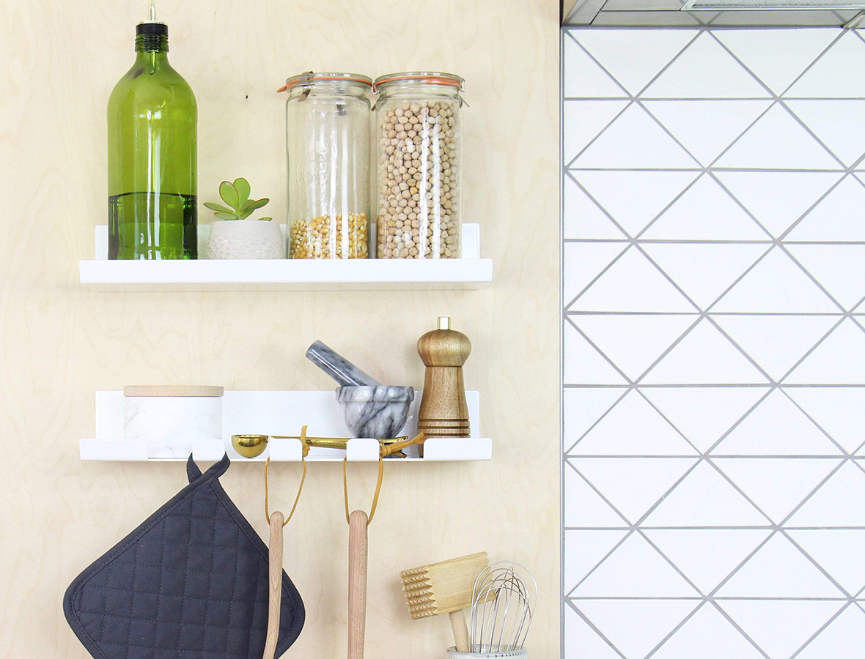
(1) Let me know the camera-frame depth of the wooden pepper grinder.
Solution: About 1.54m
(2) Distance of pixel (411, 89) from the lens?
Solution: About 1.50m
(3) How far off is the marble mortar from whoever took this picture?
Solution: About 1.51m
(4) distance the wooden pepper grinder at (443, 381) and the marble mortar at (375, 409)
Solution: About 0.10m
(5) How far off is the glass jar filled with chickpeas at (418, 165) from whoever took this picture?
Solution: About 1.49m
